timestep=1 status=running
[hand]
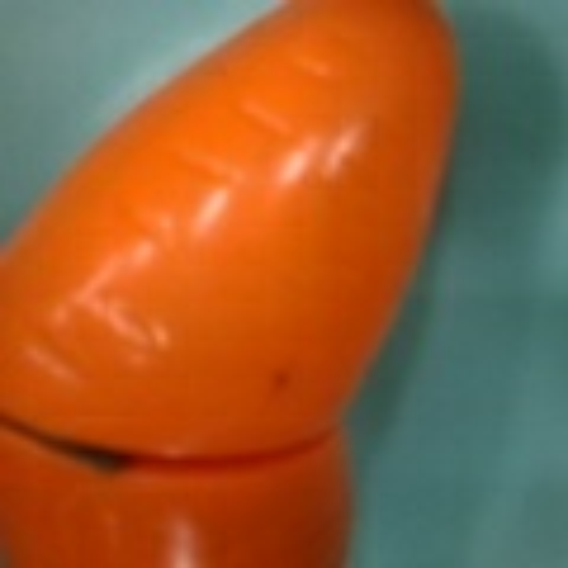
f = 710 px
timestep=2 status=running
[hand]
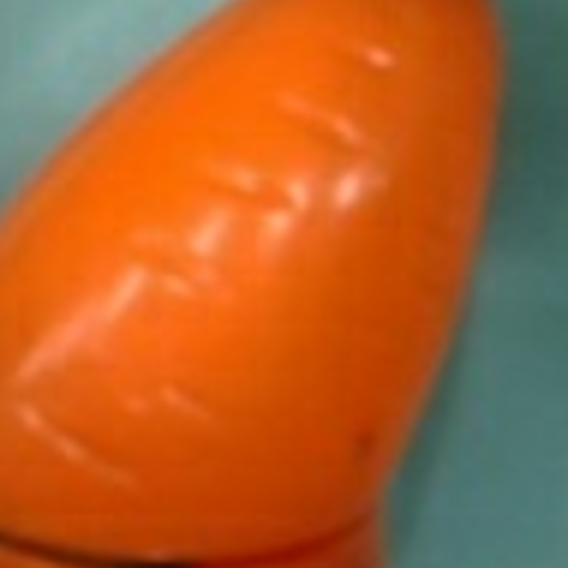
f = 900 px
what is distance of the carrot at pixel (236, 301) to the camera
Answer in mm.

Roughly 54 millimeters.

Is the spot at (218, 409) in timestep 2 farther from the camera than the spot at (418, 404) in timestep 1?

No.

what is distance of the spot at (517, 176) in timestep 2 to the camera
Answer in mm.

Roughly 86 millimeters.

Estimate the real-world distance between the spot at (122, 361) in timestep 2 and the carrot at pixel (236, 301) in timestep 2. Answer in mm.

Roughly 7 millimeters.

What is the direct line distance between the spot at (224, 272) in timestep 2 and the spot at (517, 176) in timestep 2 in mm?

Roughly 42 millimeters.

